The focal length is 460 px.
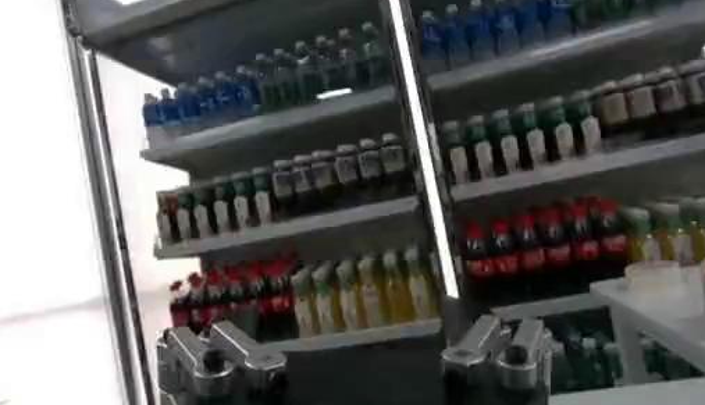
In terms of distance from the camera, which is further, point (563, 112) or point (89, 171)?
point (89, 171)

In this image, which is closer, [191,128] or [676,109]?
[676,109]

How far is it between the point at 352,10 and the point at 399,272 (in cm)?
88.0

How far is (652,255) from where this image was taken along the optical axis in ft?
4.048

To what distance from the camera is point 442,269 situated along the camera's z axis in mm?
1199

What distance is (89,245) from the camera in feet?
7.484

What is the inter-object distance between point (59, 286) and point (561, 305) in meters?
2.349

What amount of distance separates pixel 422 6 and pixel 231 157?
88.2cm

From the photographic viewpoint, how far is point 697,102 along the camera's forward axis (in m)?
1.253

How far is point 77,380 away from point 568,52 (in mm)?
2612

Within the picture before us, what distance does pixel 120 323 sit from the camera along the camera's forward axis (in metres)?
2.196

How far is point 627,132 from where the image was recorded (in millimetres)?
1325

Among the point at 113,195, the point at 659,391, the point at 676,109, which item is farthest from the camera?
the point at 113,195

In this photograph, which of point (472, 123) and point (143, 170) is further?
point (143, 170)

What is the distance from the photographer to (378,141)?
1.433m

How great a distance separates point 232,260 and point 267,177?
18.77 inches

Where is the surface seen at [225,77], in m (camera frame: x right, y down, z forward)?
(-0.434, -0.426, 1.571)

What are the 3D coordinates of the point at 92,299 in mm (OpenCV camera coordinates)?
(-1320, 493, 2274)

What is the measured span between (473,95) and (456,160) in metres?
0.248

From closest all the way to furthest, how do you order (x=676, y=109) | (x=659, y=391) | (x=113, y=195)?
(x=659, y=391), (x=676, y=109), (x=113, y=195)

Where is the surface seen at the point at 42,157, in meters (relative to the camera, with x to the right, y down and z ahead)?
(-1.619, -0.232, 2.344)

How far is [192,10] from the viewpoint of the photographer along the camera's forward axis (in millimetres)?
1452

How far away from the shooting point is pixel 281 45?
5.643 feet
